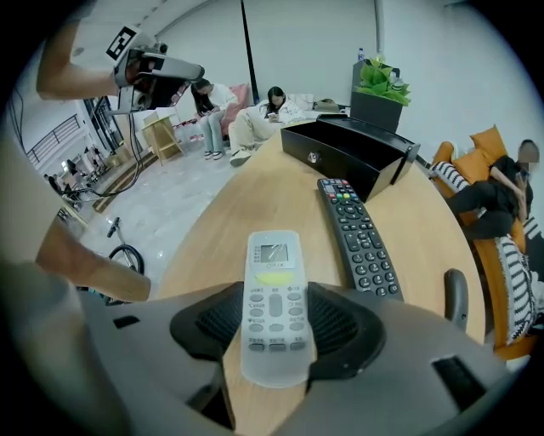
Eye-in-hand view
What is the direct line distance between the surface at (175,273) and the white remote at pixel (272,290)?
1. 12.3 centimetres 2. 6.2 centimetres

1. 12.3 centimetres

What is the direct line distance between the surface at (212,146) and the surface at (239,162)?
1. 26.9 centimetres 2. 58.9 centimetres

2. 58.9 centimetres

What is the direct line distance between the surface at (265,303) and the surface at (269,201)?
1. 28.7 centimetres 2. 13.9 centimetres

2. 13.9 centimetres

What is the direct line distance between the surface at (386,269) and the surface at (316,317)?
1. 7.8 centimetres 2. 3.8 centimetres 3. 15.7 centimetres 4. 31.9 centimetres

1. 7.8 centimetres

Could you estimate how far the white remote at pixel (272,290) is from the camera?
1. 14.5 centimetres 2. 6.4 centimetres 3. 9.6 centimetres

3. 9.6 centimetres

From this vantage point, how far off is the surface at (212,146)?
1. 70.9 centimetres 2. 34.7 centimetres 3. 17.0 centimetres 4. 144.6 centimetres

4. 144.6 centimetres

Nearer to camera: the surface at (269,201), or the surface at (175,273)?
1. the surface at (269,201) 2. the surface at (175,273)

2. the surface at (175,273)

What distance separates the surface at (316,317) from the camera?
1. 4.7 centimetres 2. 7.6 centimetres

2. 7.6 centimetres

